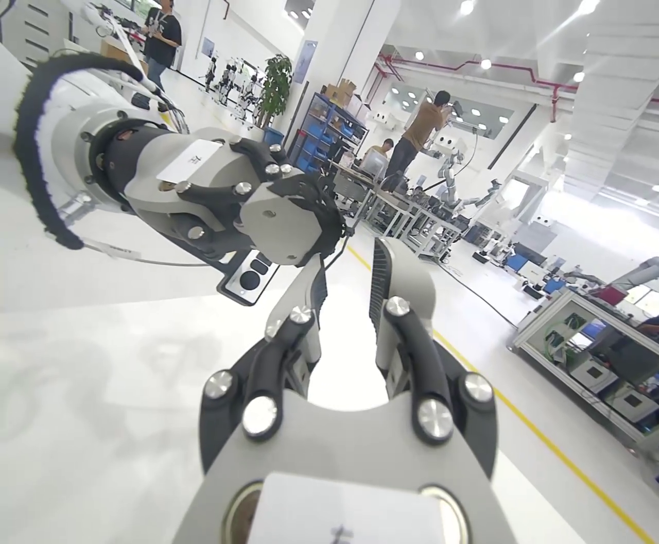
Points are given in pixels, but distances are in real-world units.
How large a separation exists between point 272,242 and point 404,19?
753.3 cm

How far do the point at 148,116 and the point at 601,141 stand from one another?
6.510m

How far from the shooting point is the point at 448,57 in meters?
5.666

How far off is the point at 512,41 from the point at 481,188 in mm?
2682

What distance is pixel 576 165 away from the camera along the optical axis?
5078 millimetres

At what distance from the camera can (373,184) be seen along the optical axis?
13.152 feet

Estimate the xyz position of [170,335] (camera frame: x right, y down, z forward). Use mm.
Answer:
(-235, 105, 300)

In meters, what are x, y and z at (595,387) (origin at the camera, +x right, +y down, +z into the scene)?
(2.546, 1.378, 2.367)

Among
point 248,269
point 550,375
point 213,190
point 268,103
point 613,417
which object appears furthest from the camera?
point 268,103

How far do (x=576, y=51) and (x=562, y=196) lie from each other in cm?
305.8

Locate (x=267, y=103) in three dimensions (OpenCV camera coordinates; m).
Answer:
(-1.685, -3.104, 4.697)

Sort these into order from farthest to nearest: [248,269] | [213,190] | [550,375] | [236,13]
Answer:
[236,13] → [550,375] → [248,269] → [213,190]

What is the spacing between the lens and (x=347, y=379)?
385 mm

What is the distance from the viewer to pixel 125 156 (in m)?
0.137

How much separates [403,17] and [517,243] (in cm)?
607.7

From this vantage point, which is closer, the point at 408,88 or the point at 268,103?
the point at 268,103

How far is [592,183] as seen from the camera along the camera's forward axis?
5.107 metres

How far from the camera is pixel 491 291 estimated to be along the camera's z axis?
4.614m

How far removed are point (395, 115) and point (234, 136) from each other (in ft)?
24.560

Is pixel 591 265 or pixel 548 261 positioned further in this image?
pixel 548 261

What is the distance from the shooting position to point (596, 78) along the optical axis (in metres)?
3.352

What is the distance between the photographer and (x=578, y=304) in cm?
240.8
